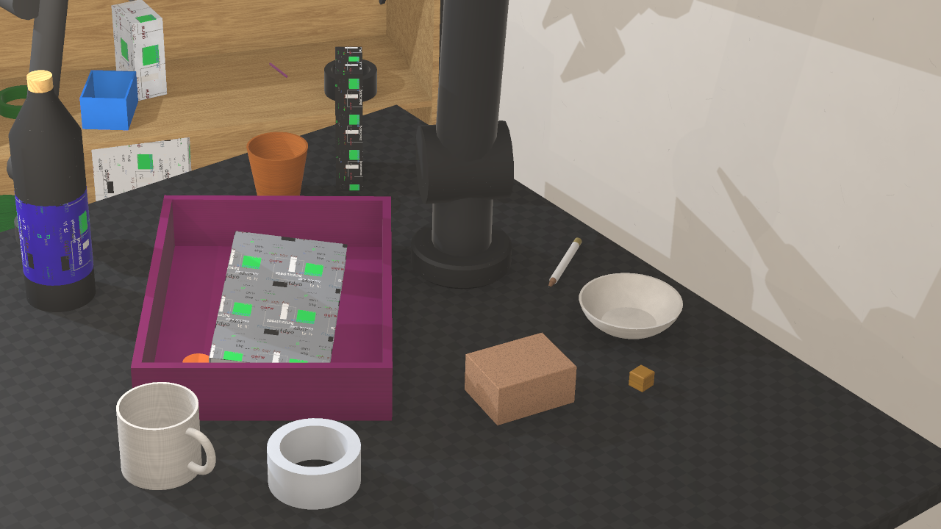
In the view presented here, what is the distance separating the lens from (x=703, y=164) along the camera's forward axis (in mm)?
2734

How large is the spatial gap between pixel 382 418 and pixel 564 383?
219 millimetres

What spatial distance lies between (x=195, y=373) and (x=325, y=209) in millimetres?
413

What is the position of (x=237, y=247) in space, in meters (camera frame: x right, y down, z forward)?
(-0.289, -0.021, 2.379)

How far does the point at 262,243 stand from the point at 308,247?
0.06 metres

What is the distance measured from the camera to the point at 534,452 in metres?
2.21

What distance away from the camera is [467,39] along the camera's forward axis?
230.0 centimetres

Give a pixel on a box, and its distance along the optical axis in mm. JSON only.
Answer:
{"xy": [520, 378], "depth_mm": 2240}

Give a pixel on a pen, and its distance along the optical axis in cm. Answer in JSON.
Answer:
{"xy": [564, 261], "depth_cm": 254.7}

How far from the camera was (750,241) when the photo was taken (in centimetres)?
270.5

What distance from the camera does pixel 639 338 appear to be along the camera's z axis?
94.15 inches

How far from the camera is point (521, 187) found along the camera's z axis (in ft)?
8.97

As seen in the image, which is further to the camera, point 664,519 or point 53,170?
point 53,170

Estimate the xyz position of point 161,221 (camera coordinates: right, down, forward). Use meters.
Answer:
(-0.400, -0.056, 2.480)

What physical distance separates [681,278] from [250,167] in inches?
25.92

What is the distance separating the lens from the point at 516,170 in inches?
122.32

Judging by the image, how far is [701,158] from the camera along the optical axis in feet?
8.97

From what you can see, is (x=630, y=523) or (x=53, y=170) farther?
(x=53, y=170)

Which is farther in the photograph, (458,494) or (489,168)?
(489,168)
